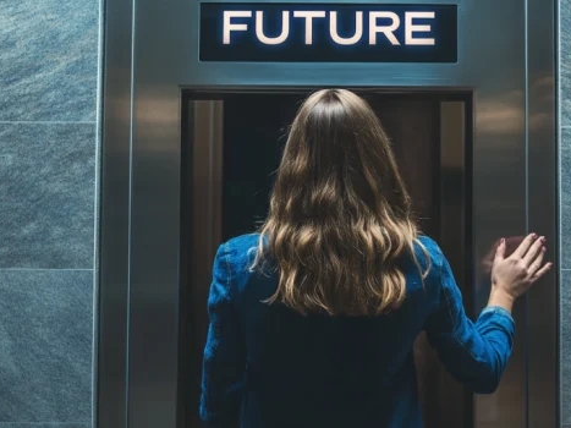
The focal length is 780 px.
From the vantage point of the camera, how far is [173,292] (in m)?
2.77

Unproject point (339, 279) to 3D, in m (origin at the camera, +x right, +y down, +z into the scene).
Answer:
(0.11, 0.13, 1.57)

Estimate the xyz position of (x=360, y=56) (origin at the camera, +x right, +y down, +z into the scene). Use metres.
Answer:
(0.26, -0.55, 2.74)

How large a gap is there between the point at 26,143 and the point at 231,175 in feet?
2.30

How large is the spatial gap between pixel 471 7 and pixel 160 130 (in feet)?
3.87

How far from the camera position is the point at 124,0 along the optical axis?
2.78 m

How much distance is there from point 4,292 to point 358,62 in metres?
1.44

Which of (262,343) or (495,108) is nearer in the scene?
(262,343)

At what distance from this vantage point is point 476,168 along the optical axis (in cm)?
272

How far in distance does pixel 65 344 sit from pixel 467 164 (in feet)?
4.97

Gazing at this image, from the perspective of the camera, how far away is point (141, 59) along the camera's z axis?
279 centimetres

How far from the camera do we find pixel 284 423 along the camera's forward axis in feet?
5.63

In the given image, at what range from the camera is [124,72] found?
9.07 feet

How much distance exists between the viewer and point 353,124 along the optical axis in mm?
1624

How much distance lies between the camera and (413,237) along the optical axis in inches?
65.1

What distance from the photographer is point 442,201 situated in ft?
9.11

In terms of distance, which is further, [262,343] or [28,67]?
[28,67]

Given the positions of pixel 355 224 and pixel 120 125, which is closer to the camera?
pixel 355 224

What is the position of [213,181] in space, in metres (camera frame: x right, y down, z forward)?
(-0.26, -0.12, 2.84)

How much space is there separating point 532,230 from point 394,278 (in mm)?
1253

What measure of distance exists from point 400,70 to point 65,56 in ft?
3.78
